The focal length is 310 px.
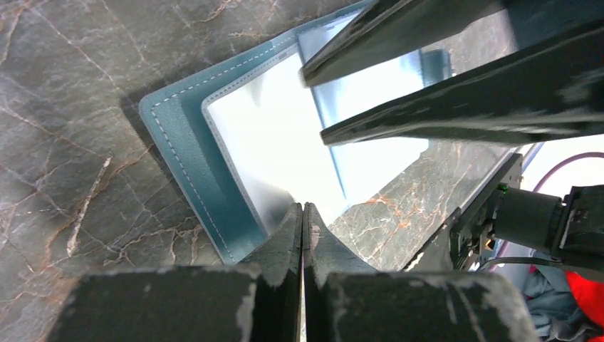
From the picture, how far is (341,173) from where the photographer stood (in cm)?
16.8

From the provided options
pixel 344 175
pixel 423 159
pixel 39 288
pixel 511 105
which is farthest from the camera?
pixel 423 159

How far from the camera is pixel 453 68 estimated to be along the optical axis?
0.823ft

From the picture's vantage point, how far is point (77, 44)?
0.089 m

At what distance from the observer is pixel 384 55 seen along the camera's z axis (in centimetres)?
10.8

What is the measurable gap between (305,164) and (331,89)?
0.038 meters

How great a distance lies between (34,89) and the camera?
85mm

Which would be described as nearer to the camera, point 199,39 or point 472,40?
point 199,39

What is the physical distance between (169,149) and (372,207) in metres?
0.139

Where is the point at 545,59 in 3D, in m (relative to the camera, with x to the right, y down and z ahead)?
(0.047, -0.022, 0.060)

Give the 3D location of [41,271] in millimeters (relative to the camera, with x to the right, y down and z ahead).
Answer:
(-81, 30, 93)

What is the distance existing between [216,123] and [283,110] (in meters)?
0.032

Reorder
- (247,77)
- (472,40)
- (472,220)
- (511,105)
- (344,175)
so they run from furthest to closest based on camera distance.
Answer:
1. (472,220)
2. (472,40)
3. (344,175)
4. (247,77)
5. (511,105)

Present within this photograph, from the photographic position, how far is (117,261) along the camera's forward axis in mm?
107

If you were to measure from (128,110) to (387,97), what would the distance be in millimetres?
129

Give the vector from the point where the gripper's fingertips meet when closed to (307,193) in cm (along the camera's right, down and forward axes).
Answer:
(0.2, -0.8, 0.8)

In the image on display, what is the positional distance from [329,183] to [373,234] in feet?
0.230

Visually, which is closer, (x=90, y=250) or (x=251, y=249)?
(x=90, y=250)

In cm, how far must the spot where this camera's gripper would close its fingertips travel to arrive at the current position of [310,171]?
2.0

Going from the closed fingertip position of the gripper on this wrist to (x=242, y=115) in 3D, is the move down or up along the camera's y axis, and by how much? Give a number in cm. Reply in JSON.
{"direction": "up", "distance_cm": 4.1}

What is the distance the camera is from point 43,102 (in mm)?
86

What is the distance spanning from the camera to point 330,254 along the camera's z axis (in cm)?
8.5

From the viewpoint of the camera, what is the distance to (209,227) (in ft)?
0.411

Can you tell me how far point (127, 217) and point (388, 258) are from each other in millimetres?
187

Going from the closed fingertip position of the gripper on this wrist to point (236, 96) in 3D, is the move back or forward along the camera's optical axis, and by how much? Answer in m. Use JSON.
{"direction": "back", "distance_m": 0.028}

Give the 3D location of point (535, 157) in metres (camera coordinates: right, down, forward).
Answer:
(0.364, -0.024, 0.486)

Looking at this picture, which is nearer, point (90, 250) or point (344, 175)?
point (90, 250)
